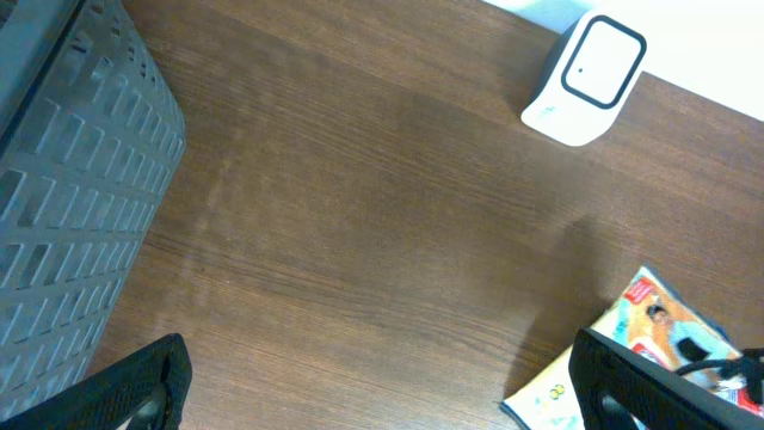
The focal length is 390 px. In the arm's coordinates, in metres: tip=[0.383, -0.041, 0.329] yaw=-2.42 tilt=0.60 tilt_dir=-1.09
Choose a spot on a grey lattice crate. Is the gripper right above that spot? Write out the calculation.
Grey lattice crate: at (93, 135)
Going straight down, the gripper lands at: (331, 283)
Error right in the image ≈ -0.151 m
Error up in the image ≈ 0.097 m
Image right, in the arm's axes = (cos(yaw), sin(yaw)) = (cos(-2.42), sin(-2.42)) = (-0.751, -0.661)
Image up, in the arm's axes = (-sin(yaw), cos(yaw)) = (0.661, -0.751)
Move = error right × image right + error up × image up = -0.151 × (-0.751, -0.661) + 0.097 × (0.661, -0.751) = (0.178, 0.027) m
Goal = tip + move = (0.383, -0.041) + (0.178, 0.027) = (0.561, -0.014) m
Length of the move = √(0.178² + 0.027²) = 0.180 m
Lined up (within 0.02 m)? 0.180 ≥ 0.02, so no
